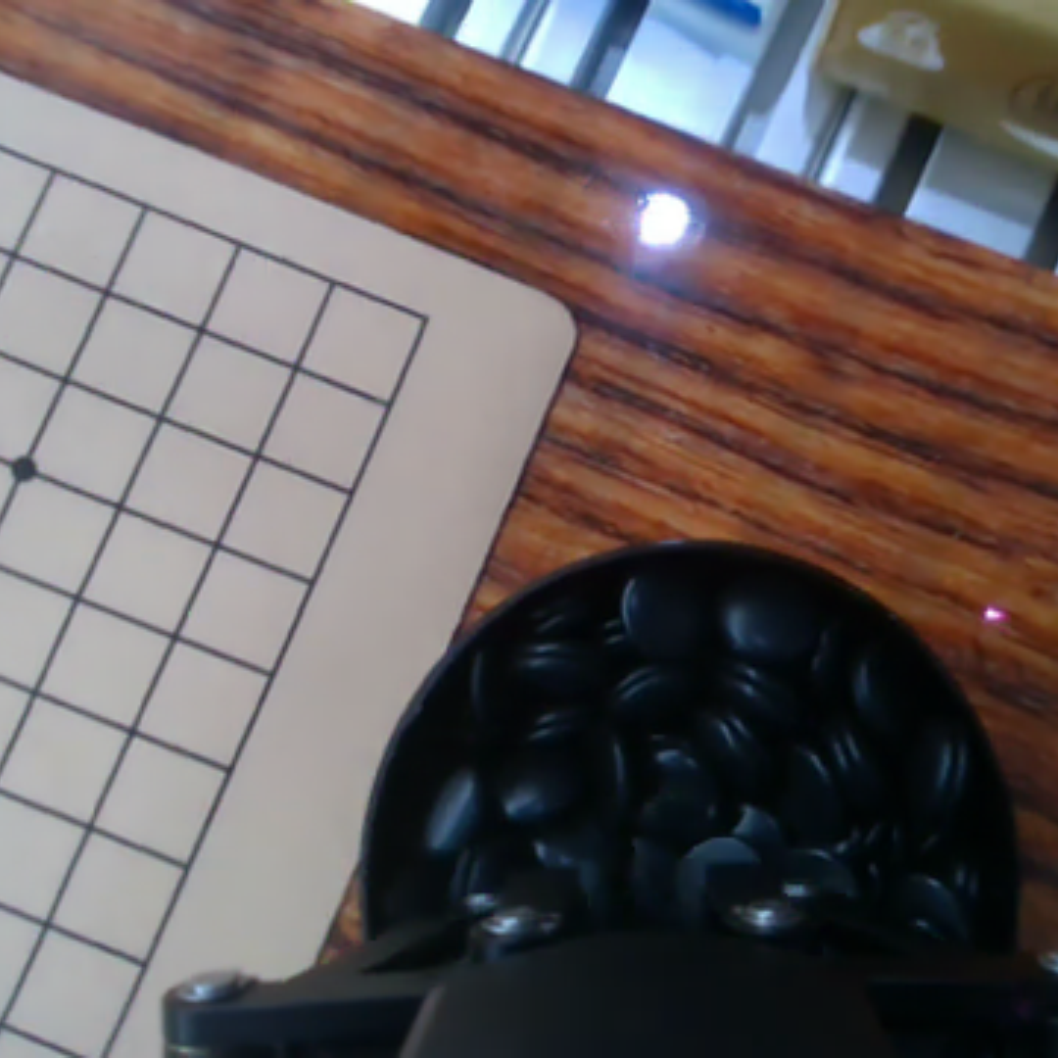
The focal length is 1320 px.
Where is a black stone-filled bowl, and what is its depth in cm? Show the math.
Position in the image: (695, 715)
Edge pixels: (394, 735), (988, 750)
Apparent size = sqrt((988 - 394)^2 + (750 - 735)^2) = 594 px
Physical size ≈ 11.7 cm
Depth = focal length * physical size / apparent size = 1320 * 11.7 / 594 = 26.0 cm
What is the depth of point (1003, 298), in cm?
32.5
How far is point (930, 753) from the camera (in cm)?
26.5
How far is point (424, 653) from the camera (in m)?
0.31
